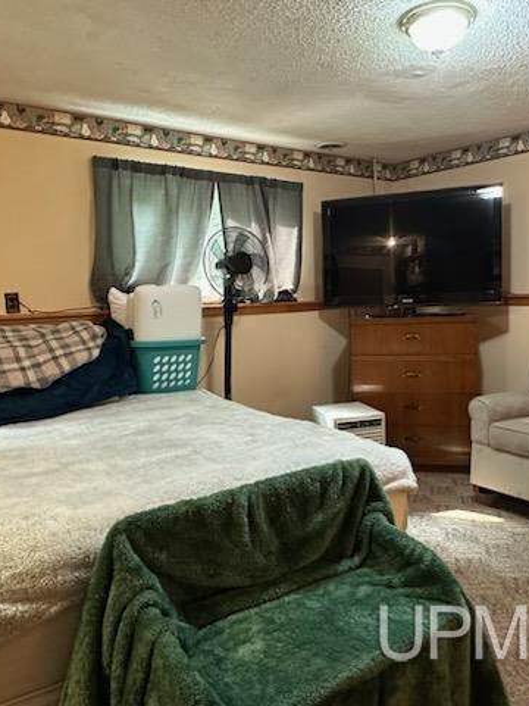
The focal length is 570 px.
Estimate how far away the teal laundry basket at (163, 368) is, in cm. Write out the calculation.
Endpoints: (132, 352), (201, 352)
Actual span ≈ 35.2 cm
Span in pixels = 201 - 132 = 69 px
Depth = focal length · actual span / span in pixels = 570 · 35.2 / 69 = 290.8 cm
